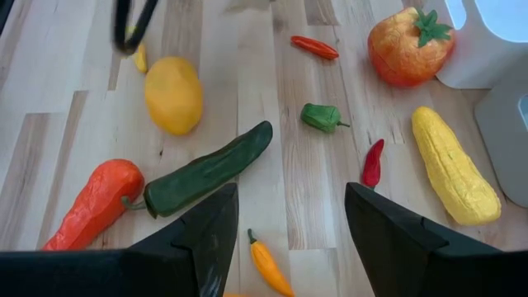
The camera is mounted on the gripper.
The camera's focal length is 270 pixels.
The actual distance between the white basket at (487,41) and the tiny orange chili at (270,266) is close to 0.277 m.
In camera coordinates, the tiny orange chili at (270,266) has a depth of 0.222 m.
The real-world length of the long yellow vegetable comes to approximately 0.114 m.
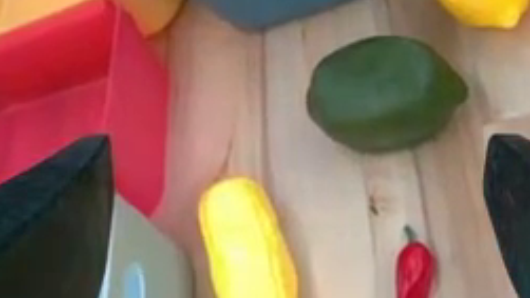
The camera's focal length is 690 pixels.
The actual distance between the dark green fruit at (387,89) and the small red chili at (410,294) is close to 0.090 m.
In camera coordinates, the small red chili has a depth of 0.293 m.
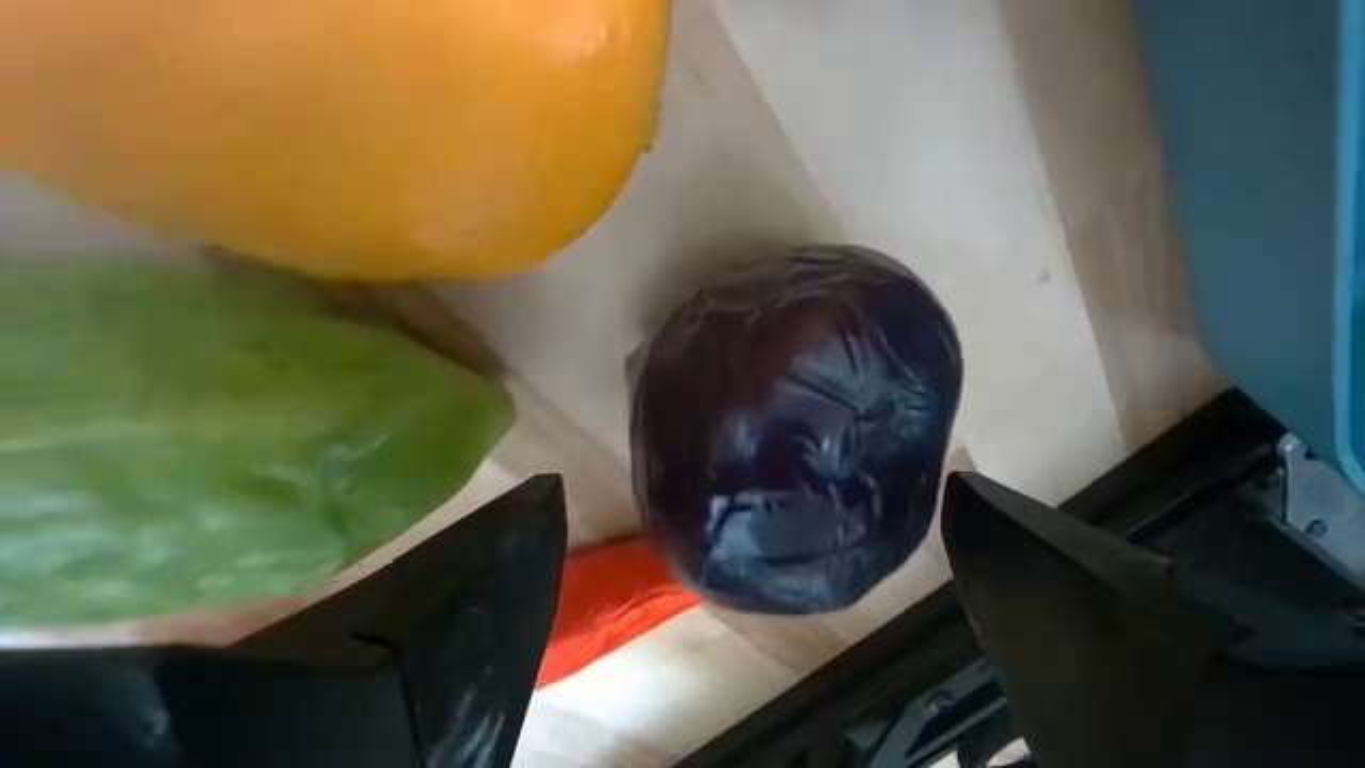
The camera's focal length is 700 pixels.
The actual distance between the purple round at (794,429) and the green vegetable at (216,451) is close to 0.079 m.
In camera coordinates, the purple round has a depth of 0.106 m.
